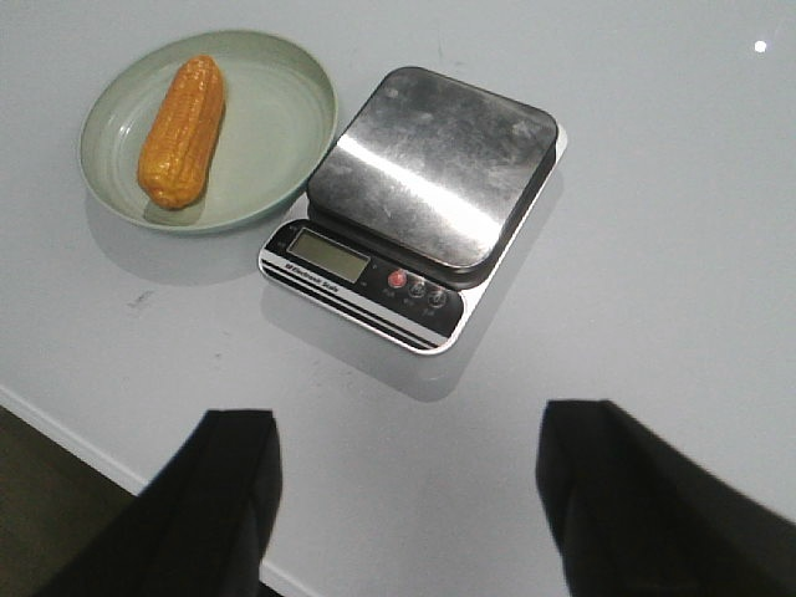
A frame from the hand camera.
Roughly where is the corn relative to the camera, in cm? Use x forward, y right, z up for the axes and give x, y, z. 43.4, -15.2, 9.5
